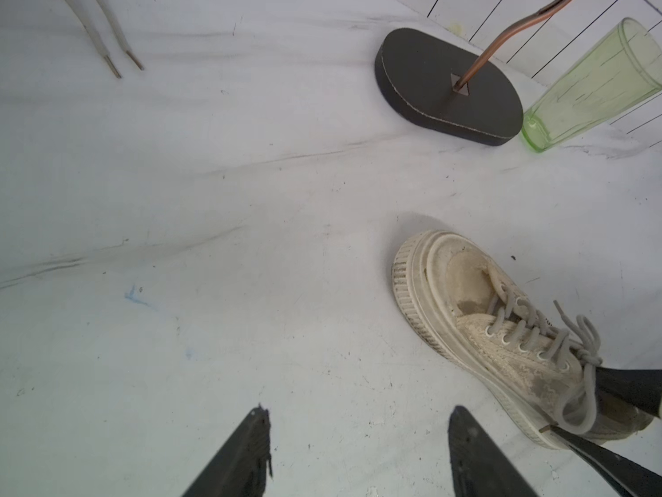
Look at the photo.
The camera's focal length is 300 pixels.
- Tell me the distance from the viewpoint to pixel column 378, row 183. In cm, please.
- About 30.4cm from the camera.
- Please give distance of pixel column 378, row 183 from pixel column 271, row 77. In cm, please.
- approx 14.1cm
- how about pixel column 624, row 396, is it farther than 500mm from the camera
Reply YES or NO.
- NO
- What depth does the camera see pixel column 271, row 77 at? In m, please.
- About 0.292m.
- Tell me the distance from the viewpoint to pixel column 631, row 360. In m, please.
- 0.378m.
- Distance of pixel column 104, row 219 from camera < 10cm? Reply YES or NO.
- NO
